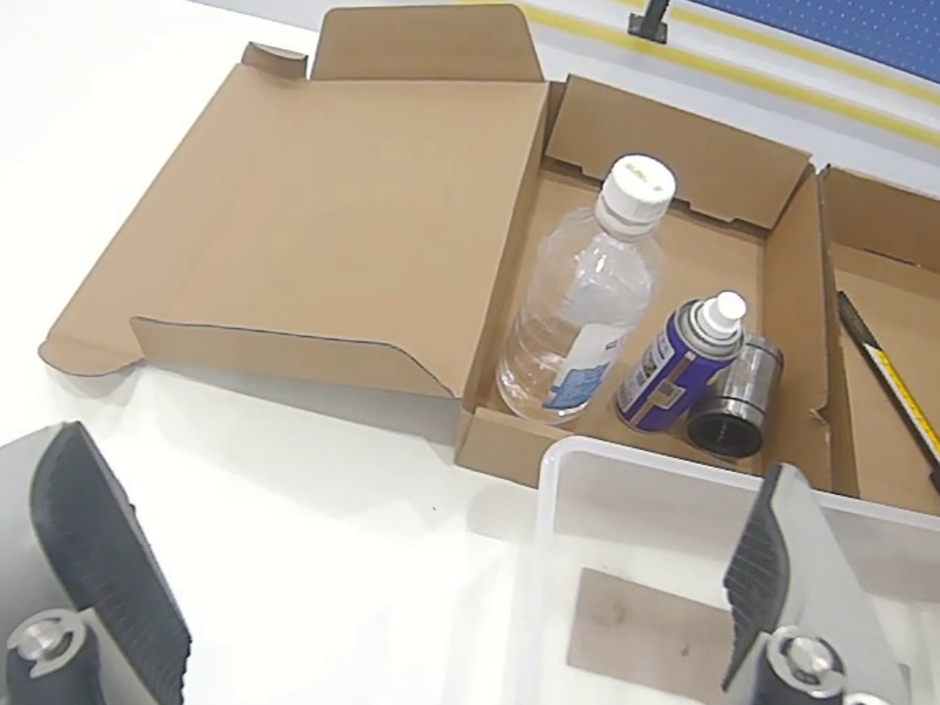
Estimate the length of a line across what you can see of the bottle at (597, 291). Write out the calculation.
Real size ≈ 6.2 cm
Edge pixels: (533, 268), (647, 309)
Size in the image = sqrt((647 - 533)^2 + (309 - 268)^2) = 121 px
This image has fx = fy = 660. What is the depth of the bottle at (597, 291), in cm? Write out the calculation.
Depth = focal length * real size / size in the image = 660 * 6.2 / 121 = 33.8 cm
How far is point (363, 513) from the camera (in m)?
0.394
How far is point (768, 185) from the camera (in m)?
0.520
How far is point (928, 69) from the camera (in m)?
2.113
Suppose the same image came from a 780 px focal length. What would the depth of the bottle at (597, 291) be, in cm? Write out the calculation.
Depth = focal length * real size / size in the image = 780 * 6.2 / 121 = 40.0 cm
